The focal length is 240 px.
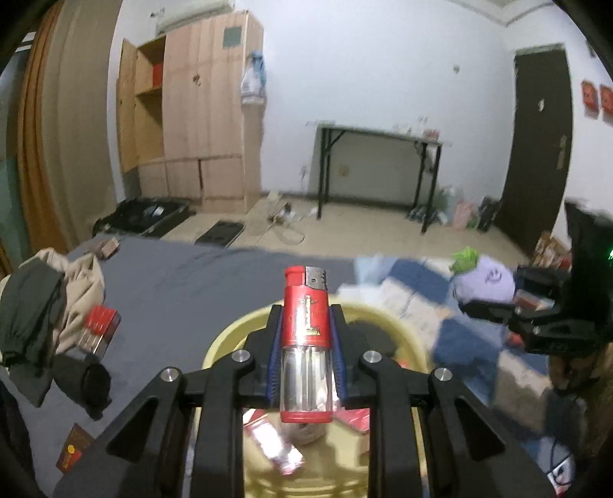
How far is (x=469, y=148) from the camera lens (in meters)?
1.544

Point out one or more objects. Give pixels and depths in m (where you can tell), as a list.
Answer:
- yellow basin (230, 333): 0.261 m
- grey sheet (199, 276): 0.383 m
- red box (100, 326)
- wooden wardrobe (199, 126): 1.397 m
- red lighter (305, 337): 0.100 m

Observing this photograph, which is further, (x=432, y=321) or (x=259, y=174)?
(x=259, y=174)

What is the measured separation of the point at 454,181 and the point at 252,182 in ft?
5.741

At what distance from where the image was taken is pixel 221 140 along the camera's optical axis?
1453 millimetres

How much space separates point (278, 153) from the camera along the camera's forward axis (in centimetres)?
186.3

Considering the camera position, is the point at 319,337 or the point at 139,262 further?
the point at 139,262

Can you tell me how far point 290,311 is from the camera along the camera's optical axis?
109 mm

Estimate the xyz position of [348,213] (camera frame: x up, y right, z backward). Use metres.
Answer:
(0.315, 0.347, -1.816)

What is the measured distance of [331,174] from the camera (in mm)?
1894

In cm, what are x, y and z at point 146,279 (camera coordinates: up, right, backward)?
(-4.7, -28.8, -35.9)

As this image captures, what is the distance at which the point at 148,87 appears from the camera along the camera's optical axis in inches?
53.09

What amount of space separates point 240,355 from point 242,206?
1758mm

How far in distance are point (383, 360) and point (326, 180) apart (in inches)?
76.55

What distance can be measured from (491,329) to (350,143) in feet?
5.776

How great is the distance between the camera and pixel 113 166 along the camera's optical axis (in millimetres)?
1397

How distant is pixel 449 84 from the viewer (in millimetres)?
1286

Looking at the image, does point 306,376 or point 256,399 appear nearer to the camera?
point 256,399
